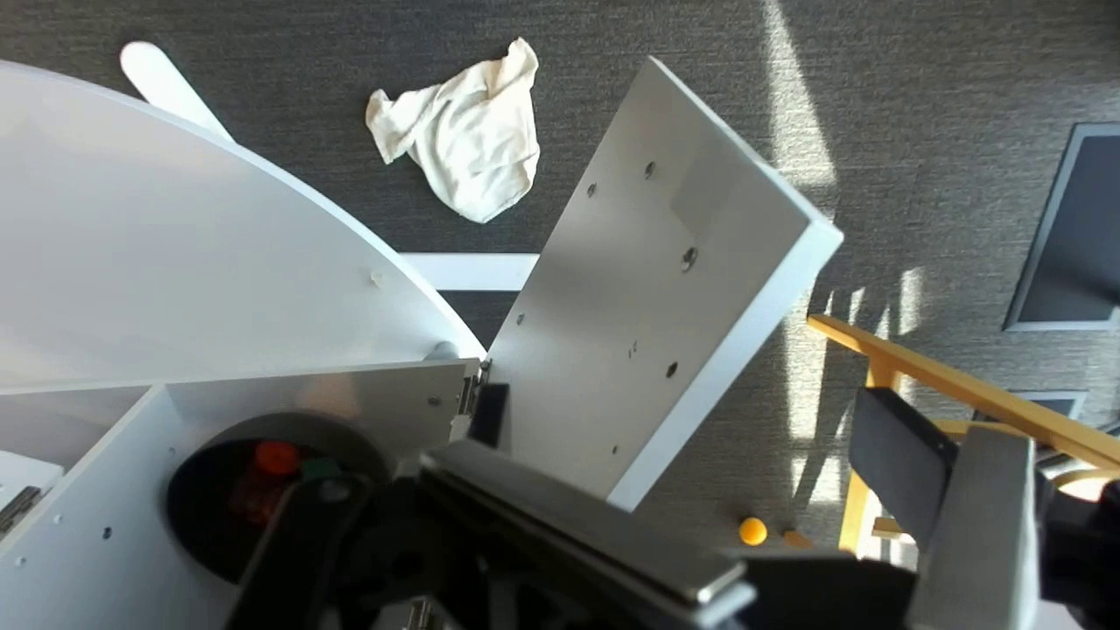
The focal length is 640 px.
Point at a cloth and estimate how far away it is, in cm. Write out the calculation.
Pixel: (460, 125)
Endpoints: (448, 81), (497, 214)
Size in the image = sqrt((497 - 448)^2 + (214 - 81)^2) = 142 px
Physical size ≈ 28.1 cm
Distance = focal length * physical size / size in the image = 640 * 28.1 / 142 = 126.6 cm
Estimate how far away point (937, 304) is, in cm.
162.3
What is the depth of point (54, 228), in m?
0.535
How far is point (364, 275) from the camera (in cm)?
56.1
